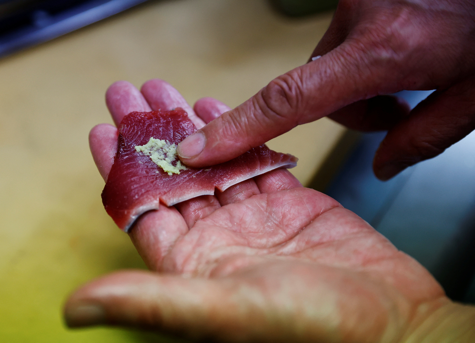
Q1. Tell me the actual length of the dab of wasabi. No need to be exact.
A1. Probably 2 cm.

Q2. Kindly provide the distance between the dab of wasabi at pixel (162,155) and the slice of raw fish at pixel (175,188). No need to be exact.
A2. The distance is about 2 cm.

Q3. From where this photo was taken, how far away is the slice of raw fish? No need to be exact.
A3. Roughly 15 cm.

